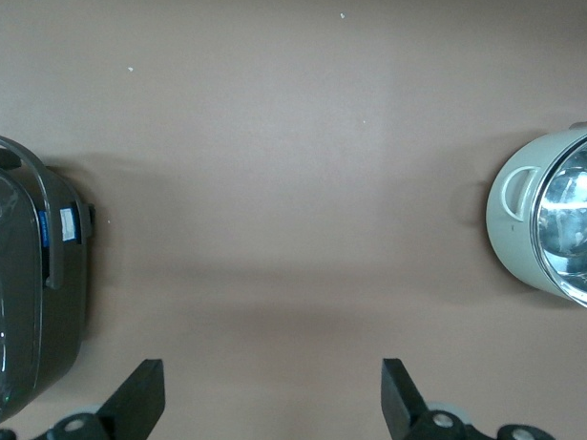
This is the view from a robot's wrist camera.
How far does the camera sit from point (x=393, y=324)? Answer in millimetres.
605 mm
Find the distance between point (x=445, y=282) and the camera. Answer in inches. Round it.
24 in
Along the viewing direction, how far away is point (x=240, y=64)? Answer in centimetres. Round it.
58 cm
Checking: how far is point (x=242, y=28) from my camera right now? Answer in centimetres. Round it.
58 cm
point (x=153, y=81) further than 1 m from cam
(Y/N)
N
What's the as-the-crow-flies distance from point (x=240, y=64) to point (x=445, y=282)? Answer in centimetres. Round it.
48 cm
